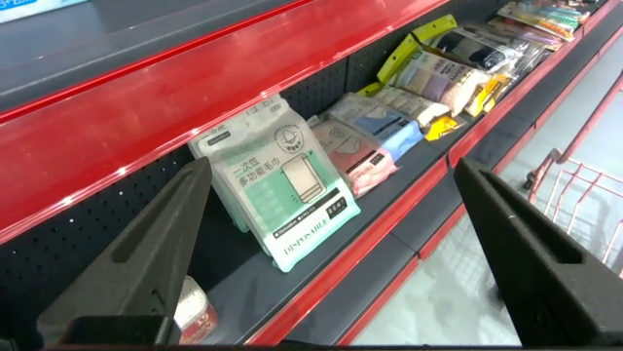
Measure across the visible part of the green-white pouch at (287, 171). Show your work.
Actual size ≈ 17.8 cm
Edge pixels: (239, 206), (321, 147)
Apparent size = sqrt((321 - 239)^2 + (206 - 147)^2) = 101 px
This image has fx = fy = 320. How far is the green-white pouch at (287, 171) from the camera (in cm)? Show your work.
Depth = focal length * actual size / apparent size = 320 * 17.8 / 101 = 56.4 cm
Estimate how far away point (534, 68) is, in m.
0.891
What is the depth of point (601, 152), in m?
1.416
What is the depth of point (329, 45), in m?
0.198
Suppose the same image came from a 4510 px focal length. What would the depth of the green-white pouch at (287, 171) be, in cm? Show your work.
Depth = focal length * actual size / apparent size = 4510 * 17.8 / 101 = 794.8 cm
